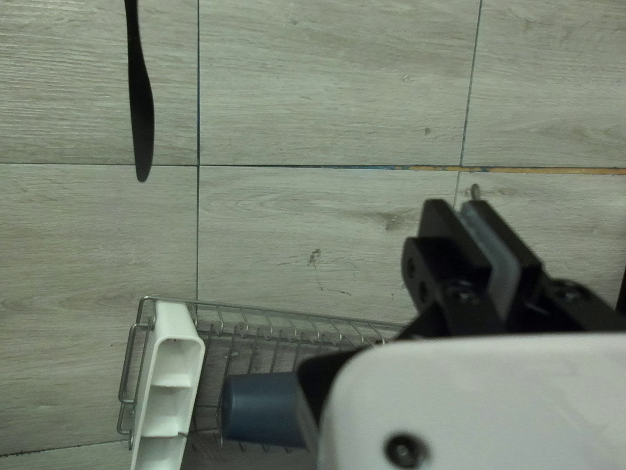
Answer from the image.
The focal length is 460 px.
Question: Depth of the surface at (620, 263) from the viewer in cm?
Answer: 69.8 cm

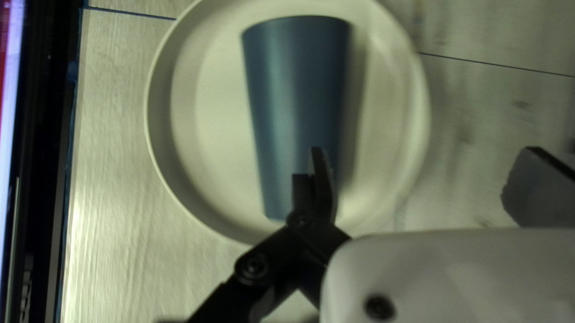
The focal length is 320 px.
Question: Depth of the surface at (570, 161) from the viewer in cm?
Answer: 34.9 cm

